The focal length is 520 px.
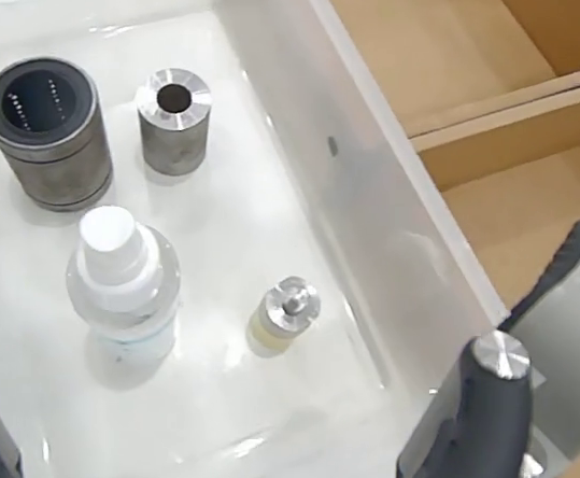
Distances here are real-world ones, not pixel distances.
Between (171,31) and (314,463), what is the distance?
0.272 m

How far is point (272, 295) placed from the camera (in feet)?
0.754

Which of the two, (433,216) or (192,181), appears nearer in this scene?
(433,216)

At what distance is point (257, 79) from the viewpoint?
12.62 inches

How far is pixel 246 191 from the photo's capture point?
30.0 centimetres

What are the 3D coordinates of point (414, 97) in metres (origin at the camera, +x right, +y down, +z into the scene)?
(0.080, -0.093, 0.342)

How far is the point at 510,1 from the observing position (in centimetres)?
38.4

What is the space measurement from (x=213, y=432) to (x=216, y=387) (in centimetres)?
2.1

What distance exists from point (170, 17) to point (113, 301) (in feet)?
0.741

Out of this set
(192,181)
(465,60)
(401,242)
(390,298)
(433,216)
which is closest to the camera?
(433,216)

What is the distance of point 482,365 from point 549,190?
28.5 cm

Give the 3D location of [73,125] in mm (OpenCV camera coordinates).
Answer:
(-97, -50, 216)

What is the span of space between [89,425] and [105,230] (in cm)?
12.2

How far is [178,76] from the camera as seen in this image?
10.13 inches

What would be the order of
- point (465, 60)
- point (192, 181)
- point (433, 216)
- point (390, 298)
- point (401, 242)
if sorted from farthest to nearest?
point (465, 60) > point (192, 181) > point (390, 298) > point (401, 242) > point (433, 216)

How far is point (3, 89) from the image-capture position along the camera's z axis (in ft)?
0.714

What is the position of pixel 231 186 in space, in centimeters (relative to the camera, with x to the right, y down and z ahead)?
(-3.7, -3.0, 29.9)

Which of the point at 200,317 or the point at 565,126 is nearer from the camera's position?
the point at 200,317

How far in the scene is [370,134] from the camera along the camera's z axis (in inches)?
8.77

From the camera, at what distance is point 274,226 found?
0.296 metres

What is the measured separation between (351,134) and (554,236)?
0.538 feet

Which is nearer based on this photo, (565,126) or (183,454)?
(183,454)

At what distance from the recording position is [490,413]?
0.267ft
